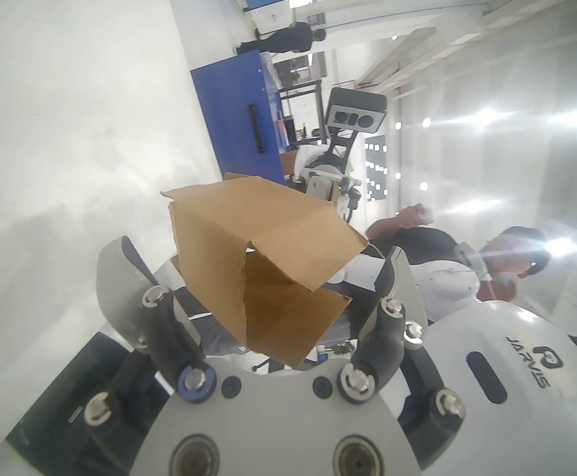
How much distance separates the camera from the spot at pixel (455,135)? about 15.8 ft
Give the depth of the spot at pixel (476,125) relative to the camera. about 14.0 ft
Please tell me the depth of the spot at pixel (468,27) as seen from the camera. about 11.7 ft
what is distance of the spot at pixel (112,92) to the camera about 1.0 ft
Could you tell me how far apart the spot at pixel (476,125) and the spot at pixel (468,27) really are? about 6.1 ft
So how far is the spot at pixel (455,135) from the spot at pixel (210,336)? about 21.3 ft
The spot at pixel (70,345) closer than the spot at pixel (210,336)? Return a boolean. true
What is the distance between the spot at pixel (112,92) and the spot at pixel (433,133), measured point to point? about 23.1 ft
